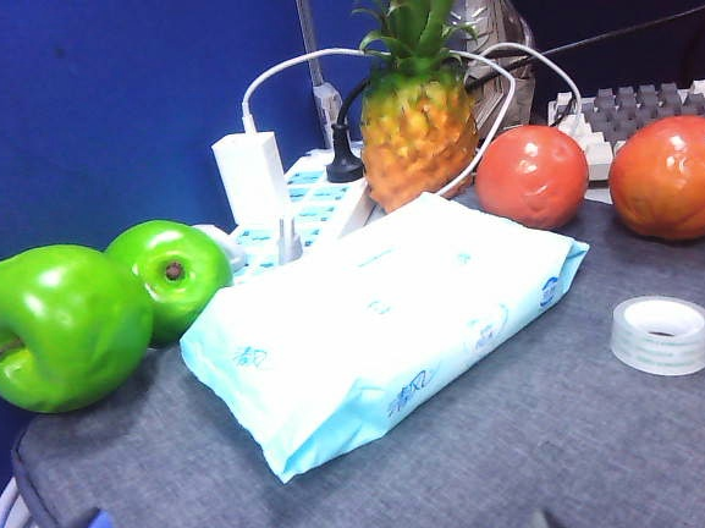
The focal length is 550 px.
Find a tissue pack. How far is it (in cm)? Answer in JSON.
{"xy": [379, 325], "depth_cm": 26.8}
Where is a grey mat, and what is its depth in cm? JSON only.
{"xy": [557, 463], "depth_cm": 23.8}
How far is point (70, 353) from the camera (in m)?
0.254
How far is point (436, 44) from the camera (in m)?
0.435
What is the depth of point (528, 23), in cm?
55.0
